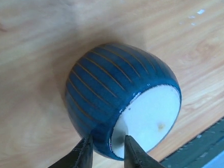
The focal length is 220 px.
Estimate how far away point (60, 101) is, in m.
0.183
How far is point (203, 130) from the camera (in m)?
0.374
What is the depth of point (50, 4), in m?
0.139
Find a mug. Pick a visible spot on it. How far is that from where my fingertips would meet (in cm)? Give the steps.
Where the fingertips would meet: pixel (108, 138), depth ≈ 14.9 cm
Mug: pixel (122, 100), depth ≈ 12.9 cm
Forward = object depth - fingertip depth = 12.9 - 14.9 = -2.0 cm
Right of the fingertips ≈ 0.8 cm
Down from the fingertips ≈ -2.4 cm
Total distance = √(forward² + right² + down²) = √((-2.0)² + 0.8² + (-2.4)²) = 3.2 cm
